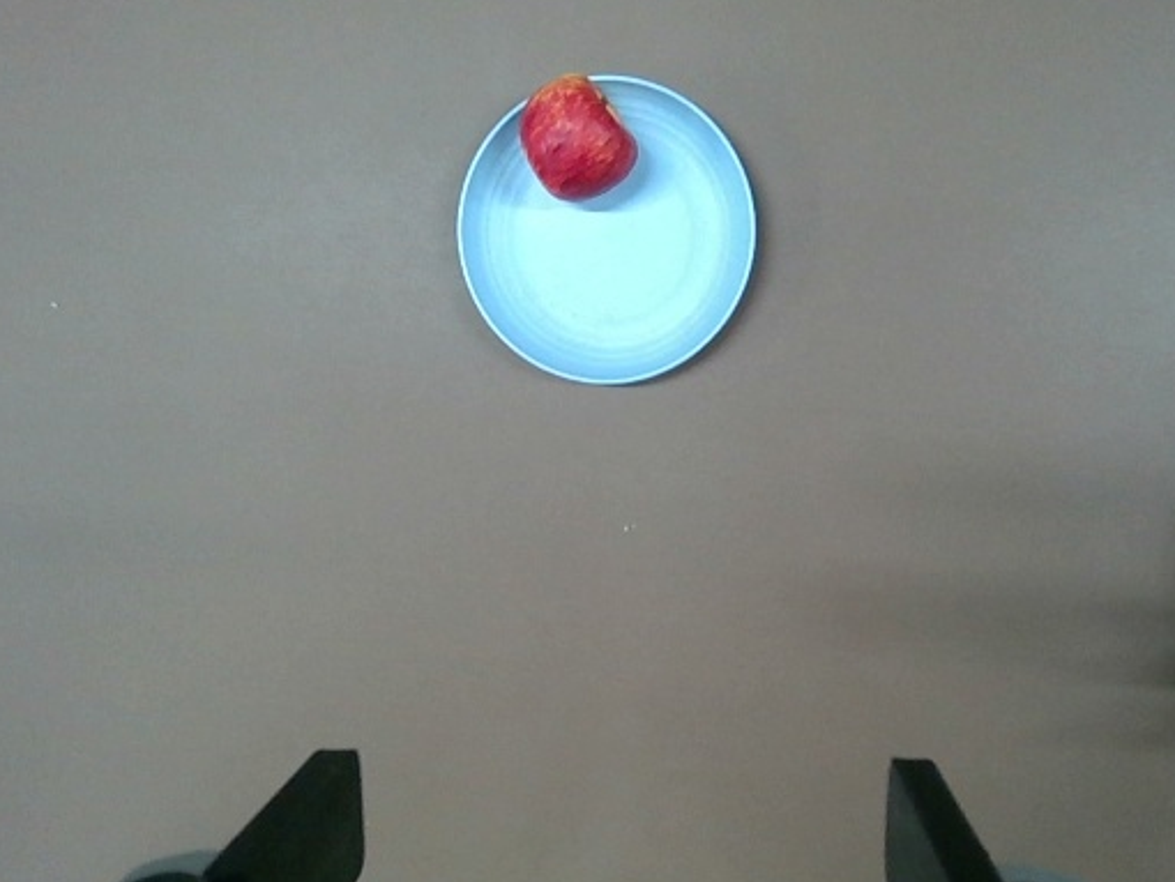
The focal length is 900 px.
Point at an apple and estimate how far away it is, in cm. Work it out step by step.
Location: (579, 150)
Endpoints: (539, 91), (608, 189)
Size in the image = sqrt((608 - 539)^2 + (189 - 91)^2) = 120 px
Actual size: about 7.0 cm
Distance = focal length * actual size / size in the image = 900 * 7.0 / 120 = 52.5 cm
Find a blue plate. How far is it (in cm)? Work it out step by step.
Location: (607, 289)
Endpoints: (459, 230), (754, 230)
Size in the image = 754 - 459 = 295 px
Actual size: about 19.6 cm
Distance = focal length * actual size / size in the image = 900 * 19.6 / 295 = 59.8 cm
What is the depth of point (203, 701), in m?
0.684
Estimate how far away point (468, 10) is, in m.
0.592
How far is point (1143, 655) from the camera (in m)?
0.621
